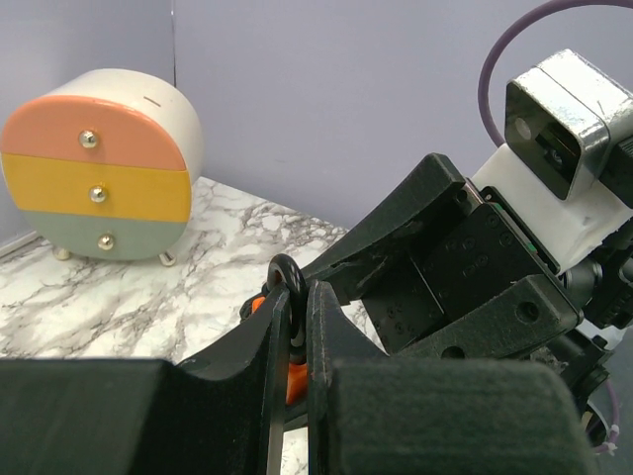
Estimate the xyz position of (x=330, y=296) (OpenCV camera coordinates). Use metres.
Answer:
(0.003, 0.017, 0.124)

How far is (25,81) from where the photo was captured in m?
0.538

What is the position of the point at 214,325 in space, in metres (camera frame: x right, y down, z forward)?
(-0.146, 0.113, 0.533)

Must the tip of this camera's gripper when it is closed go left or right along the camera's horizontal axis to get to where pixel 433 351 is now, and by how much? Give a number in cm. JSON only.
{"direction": "right", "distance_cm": 5.3}

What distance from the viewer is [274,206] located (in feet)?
2.680

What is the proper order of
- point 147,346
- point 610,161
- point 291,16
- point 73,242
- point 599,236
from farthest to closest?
point 291,16
point 73,242
point 147,346
point 599,236
point 610,161

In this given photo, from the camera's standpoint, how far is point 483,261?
0.557 ft

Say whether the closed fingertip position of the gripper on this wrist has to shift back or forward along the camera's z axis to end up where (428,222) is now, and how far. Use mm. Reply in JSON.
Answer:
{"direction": "forward", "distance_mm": 39}

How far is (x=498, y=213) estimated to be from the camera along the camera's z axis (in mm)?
164

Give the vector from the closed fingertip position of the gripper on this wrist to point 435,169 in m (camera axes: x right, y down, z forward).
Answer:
(0.059, -0.051, 0.025)

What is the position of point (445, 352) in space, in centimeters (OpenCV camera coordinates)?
(5.0, 4.4, 15.5)

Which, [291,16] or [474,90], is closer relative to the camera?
[474,90]

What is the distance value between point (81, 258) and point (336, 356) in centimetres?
63.2

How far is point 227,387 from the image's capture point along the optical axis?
52 millimetres

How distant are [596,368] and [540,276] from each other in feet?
1.230

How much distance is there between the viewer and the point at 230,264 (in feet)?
2.107

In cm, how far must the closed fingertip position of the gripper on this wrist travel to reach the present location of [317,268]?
3.7

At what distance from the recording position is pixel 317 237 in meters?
0.752

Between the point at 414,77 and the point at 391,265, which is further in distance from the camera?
the point at 414,77

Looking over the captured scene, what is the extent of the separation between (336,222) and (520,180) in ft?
2.249

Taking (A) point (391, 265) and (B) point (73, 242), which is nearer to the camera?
(A) point (391, 265)

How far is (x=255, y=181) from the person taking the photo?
87.8cm

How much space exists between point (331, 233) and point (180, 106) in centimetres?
35.7

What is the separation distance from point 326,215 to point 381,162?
0.568 ft

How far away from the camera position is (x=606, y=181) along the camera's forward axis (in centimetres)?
14.0

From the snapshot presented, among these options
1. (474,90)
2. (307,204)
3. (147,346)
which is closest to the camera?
(147,346)
